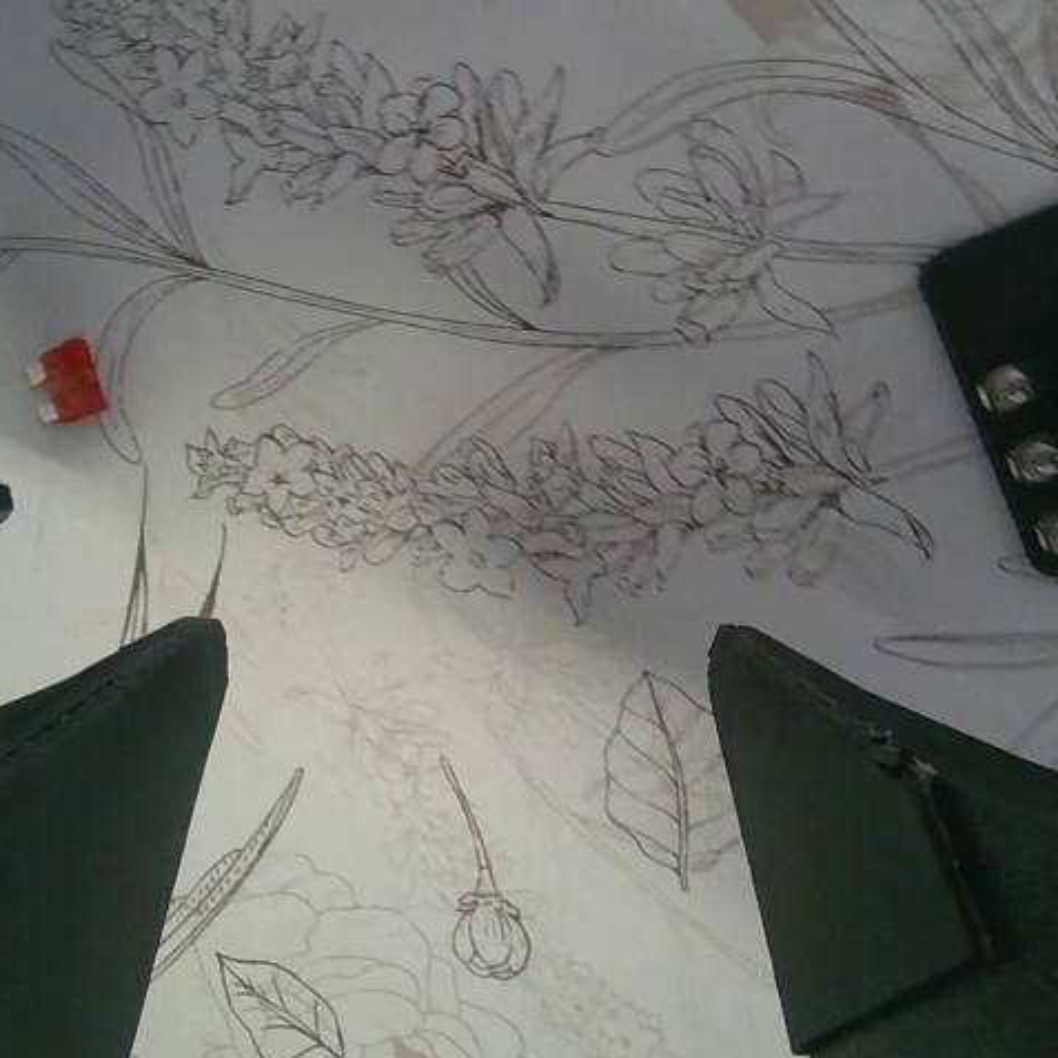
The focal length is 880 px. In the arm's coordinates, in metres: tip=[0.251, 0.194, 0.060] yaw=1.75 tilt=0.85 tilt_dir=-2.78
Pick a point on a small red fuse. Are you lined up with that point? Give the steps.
Small red fuse: pixel (65, 371)
Where the gripper would land, going straight down: (503, 604)
Error right in the image ≈ -0.112 m
Error up in the image ≈ 0.057 m
Image right, in the arm's axes = (cos(yaw), sin(yaw)) = (cos(1.75), sin(1.75)) = (-0.178, 0.984)
Image up, in the arm's axes = (-sin(yaw), cos(yaw)) = (-0.984, -0.178)
Move = error right · image right + error up · image up = -0.112 · (-0.178, 0.984) + 0.057 · (-0.984, -0.178) = (-0.036, -0.120) m
Target = tip + move = (0.251, 0.194) + (-0.036, -0.120) = (0.215, 0.074) m
Length of the move = √((-0.036)² + (-0.120)²) = 0.125 m
Lined up (within 0.02 m)? 0.125 ≥ 0.02, so no
